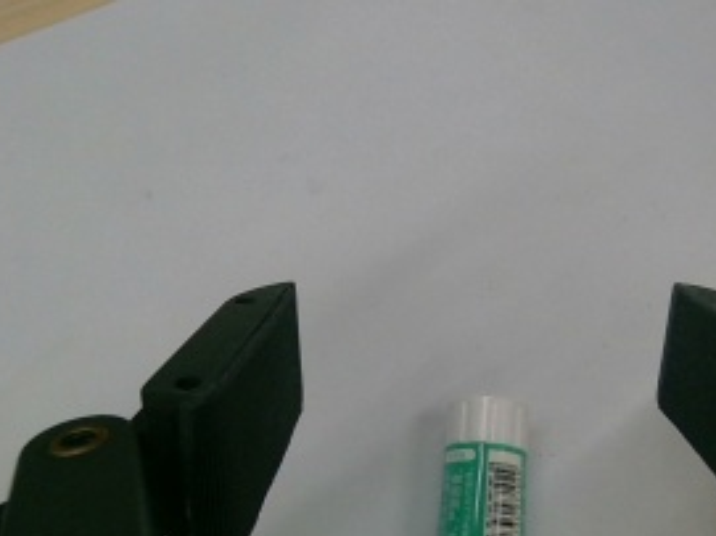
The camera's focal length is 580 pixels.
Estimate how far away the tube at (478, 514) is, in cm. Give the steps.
Real span ≈ 2.3 cm
Opposite edges: (439, 513), (520, 517)
Apparent span = √((520 - 439)² + (517 - 513)²) = 81 px
Depth = focal length · real span / apparent span = 580 · 2.3 / 81 = 16.5 cm
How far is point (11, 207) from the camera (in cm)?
21.7
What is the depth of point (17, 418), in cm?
18.4
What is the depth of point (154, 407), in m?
0.070
